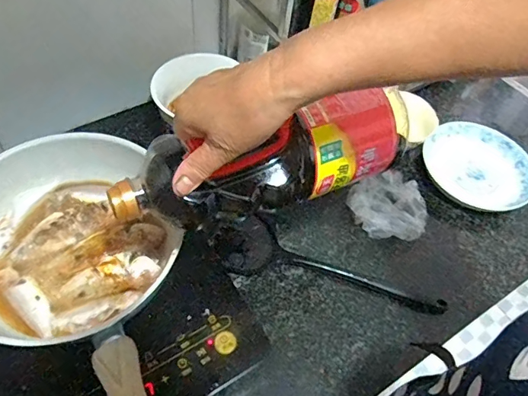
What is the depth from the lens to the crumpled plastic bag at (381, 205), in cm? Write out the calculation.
Edge pixels: (345, 203), (426, 203)
Real span across the view ≈ 11.7 cm
Apparent span = 426 - 345 = 81 px
Focal length ≈ 440 px
Distance from the camera = focal length × real span / apparent span = 440 × 11.7 / 81 = 63.6 cm
